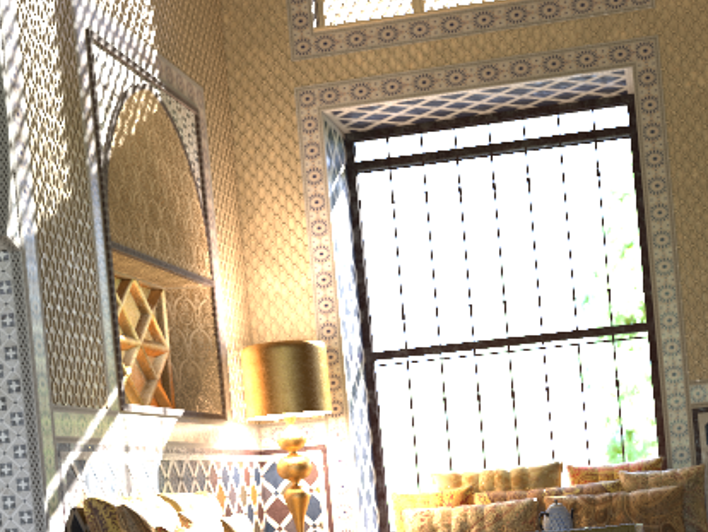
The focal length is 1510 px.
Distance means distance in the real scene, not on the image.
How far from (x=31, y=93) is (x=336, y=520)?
546cm

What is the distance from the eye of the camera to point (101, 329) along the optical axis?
10.4 meters

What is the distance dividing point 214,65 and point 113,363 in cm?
429

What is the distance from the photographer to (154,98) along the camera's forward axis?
12210 mm

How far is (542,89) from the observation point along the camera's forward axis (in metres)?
14.2

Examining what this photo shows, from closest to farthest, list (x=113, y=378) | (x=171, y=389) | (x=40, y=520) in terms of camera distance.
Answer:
1. (x=40, y=520)
2. (x=113, y=378)
3. (x=171, y=389)

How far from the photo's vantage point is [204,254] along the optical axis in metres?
12.9

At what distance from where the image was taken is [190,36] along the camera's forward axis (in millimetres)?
13447

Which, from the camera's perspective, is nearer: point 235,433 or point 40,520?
point 40,520

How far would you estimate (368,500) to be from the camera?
14165 mm

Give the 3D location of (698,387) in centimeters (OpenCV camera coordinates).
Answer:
(301, 105, 1315)

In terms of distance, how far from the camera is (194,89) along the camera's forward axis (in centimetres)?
1331

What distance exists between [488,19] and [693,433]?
4.11 m

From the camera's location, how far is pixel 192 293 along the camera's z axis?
1286cm

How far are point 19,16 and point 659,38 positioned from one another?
6099mm

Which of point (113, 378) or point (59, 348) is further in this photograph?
point (113, 378)

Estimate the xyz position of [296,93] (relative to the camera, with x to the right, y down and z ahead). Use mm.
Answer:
(-520, -1551, 14266)

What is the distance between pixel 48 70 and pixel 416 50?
471 centimetres

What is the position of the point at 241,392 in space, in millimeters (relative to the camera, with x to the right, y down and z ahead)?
(-1003, 1130, 13557)

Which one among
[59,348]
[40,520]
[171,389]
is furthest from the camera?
[171,389]

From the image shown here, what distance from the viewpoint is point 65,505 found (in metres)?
9.37

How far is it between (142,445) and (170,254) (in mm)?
1816

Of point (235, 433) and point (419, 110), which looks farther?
point (419, 110)
